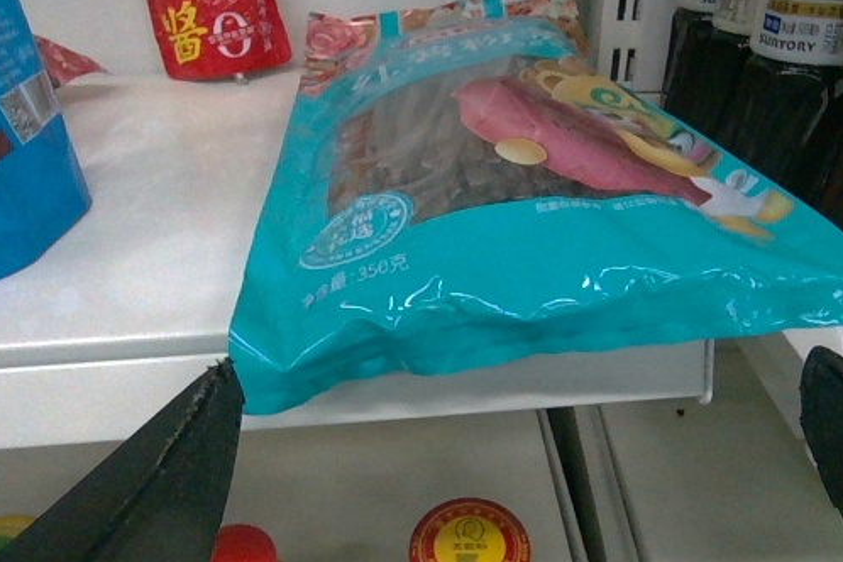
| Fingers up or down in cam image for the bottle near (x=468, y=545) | Down. |
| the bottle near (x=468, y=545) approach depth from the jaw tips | 17.4 centimeters. |
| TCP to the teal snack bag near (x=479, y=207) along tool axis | 13.1 centimeters. |
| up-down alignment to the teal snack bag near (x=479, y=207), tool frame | Down 3.7 centimeters. |
